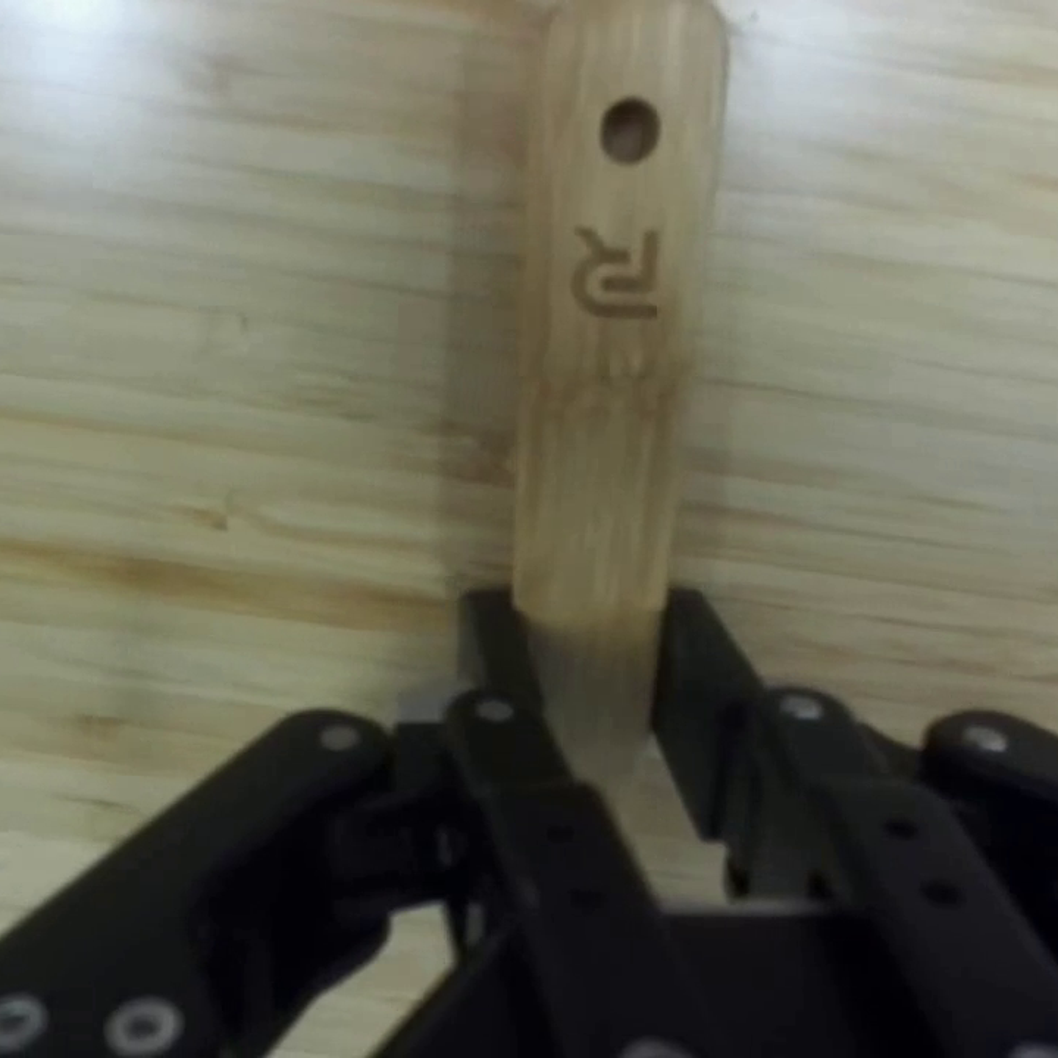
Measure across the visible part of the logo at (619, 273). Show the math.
True size: about 1.0 cm
Edges: (573, 273), (656, 273)
Apparent size = 656 - 573 = 83 px
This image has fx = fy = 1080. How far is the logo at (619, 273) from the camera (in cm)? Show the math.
Distance = focal length * true size / apparent size = 1080 * 1.0 / 83 = 13.0 cm
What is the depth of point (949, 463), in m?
0.17
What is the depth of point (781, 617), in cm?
17.7
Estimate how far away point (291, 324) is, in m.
0.16
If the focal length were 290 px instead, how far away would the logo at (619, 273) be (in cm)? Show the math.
Distance = focal length * true size / apparent size = 290 * 1.0 / 83 = 3.5 cm
